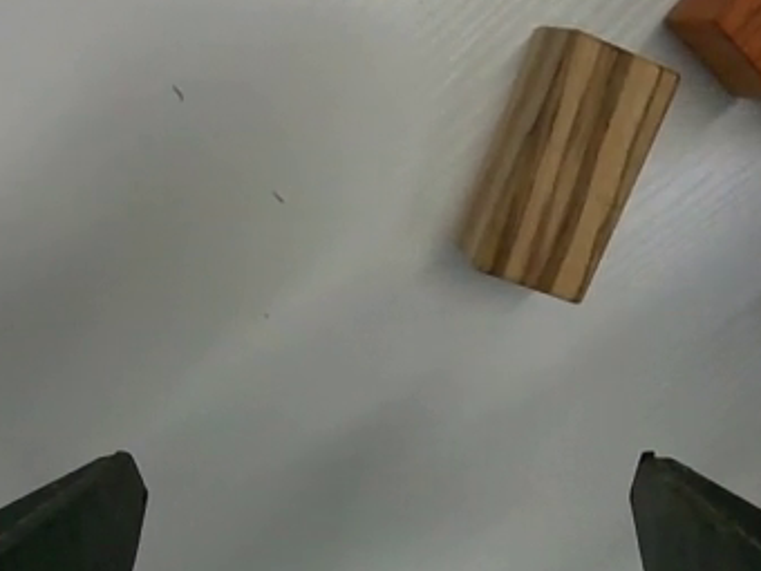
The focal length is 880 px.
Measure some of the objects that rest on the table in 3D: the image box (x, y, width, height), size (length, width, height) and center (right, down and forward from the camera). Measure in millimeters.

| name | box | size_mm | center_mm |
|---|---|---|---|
| wooden cube | [461, 29, 219, 273] | [58, 32, 29] | [43, -31, 222] |

